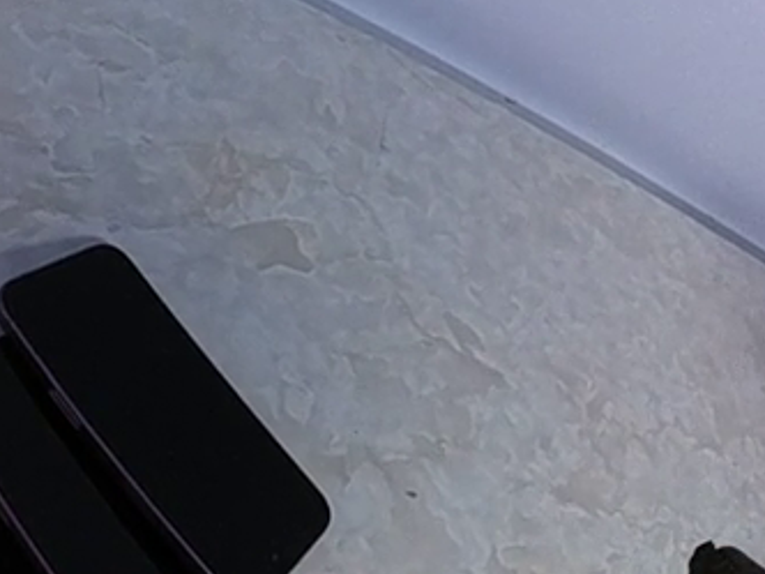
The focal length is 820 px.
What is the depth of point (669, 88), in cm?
58.8
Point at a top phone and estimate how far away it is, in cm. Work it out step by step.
Pixel: (194, 459)
Edge pixels: (39, 268), (287, 572)
Size in the image = √((287 − 39)² + (572 − 268)²) = 392 px
True size ≈ 14.6 cm
Depth = focal length × true size / size in the image = 820 × 14.6 / 392 = 30.5 cm
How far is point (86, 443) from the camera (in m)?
0.266
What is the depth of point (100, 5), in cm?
41.1
